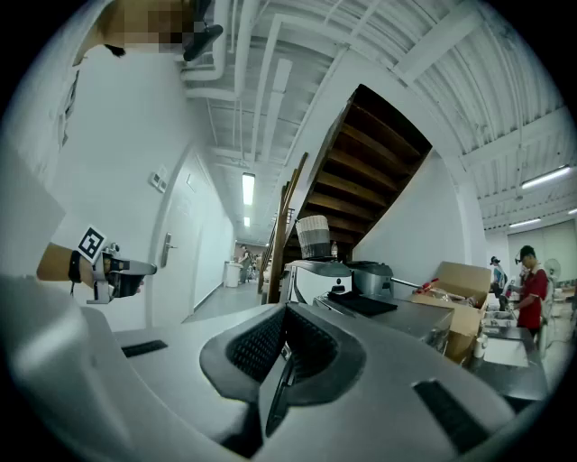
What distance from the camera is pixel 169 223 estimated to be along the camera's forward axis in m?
1.080

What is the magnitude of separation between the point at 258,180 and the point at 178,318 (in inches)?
103.34

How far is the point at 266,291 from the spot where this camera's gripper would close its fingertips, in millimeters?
2345

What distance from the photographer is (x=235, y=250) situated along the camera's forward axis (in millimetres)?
4236

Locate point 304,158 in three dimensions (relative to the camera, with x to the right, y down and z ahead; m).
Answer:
(0.199, -0.971, 1.587)

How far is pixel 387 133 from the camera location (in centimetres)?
105.3

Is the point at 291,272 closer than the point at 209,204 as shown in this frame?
Yes

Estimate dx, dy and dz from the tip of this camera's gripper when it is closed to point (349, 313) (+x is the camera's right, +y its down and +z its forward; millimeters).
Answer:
(264, 280, 396)

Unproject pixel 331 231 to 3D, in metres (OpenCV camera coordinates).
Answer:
(0.689, -0.056, 2.137)

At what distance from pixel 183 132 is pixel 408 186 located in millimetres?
2711

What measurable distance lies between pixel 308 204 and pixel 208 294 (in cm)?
273.4

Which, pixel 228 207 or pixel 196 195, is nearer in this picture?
pixel 196 195

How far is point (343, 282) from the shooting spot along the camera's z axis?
112.0 centimetres

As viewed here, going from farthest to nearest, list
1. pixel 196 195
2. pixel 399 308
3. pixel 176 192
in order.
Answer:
pixel 196 195 → pixel 176 192 → pixel 399 308

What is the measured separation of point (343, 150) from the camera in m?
1.263

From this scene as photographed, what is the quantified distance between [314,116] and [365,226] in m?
1.759

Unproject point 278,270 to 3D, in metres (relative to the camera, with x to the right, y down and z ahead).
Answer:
(-0.161, 0.544, 2.053)

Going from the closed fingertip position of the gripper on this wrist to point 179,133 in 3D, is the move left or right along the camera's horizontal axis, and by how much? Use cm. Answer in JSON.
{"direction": "left", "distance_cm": 96.9}

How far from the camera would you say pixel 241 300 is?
2.915m

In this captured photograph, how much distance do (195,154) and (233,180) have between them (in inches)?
54.87

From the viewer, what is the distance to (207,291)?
8.179 feet

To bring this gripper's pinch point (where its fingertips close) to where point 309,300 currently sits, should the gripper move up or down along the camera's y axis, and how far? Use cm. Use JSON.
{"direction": "down", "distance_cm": 49.1}

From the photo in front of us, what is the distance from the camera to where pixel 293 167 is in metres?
1.826

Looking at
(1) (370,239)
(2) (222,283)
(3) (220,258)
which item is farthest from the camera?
(2) (222,283)

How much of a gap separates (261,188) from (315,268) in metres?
2.308

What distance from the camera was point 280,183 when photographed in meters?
2.423

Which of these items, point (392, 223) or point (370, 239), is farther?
point (370, 239)
